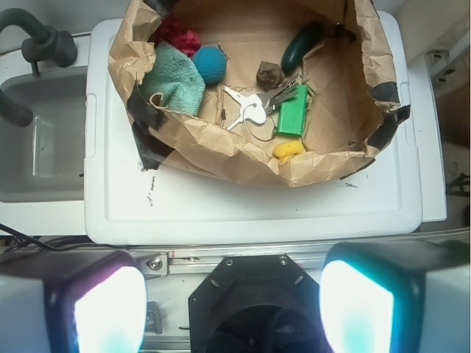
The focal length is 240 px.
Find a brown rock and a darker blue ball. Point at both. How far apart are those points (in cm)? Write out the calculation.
Brown rock: pixel (269, 73), depth ≈ 27.4 cm
Darker blue ball: pixel (210, 64), depth ≈ 26.7 cm
Offset across the image ≈ 6.7 cm
Depth offset = 27.4 - 26.7 = 0.7 cm
Straight-line distance = √(offset across the image² + depth offset²) = √(6.7² + 0.7²) = 6.7 cm
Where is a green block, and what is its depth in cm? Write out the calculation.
Location: (293, 111)
Edges: (289, 135), (295, 86)
Size in pixels = √((295 - 289)² + (135 - 86)²) = 49 px
True size ≈ 6.1 cm
Distance = focal length · true size / size in pixels = 240 · 6.1 / 49 = 29.9 cm
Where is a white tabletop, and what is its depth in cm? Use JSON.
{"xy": [251, 206], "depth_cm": 28.8}
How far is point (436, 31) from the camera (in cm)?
23.8
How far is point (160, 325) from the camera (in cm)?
27.9
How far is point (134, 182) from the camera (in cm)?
29.6
